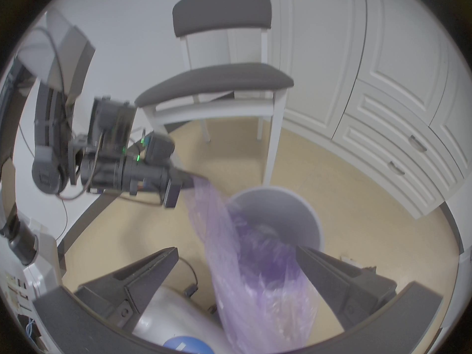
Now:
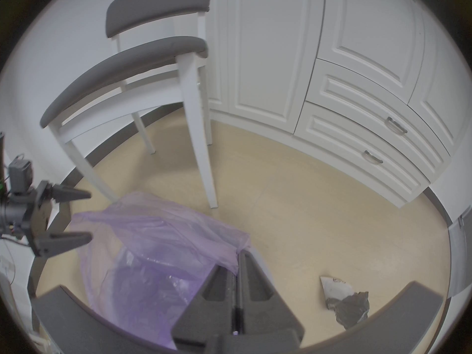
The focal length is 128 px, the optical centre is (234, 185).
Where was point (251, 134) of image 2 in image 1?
[294, 135]
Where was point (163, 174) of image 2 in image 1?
[220, 160]
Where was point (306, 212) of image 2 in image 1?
[335, 205]
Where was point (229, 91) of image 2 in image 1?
hidden
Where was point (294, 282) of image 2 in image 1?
hidden
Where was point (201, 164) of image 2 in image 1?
[270, 157]
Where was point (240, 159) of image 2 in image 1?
[285, 156]
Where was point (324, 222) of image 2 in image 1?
[348, 215]
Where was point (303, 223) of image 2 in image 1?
[331, 213]
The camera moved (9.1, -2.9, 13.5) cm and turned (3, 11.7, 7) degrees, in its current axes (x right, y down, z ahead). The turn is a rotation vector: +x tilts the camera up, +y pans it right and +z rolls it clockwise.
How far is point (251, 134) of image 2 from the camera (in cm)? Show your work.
Same point in image 1: (294, 135)
Lens distortion: too large to triangulate
Estimated depth ≈ 72.5 cm
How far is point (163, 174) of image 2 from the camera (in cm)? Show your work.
Same point in image 1: (220, 160)
Lens distortion: too large to triangulate
Estimated depth ≈ 53.6 cm
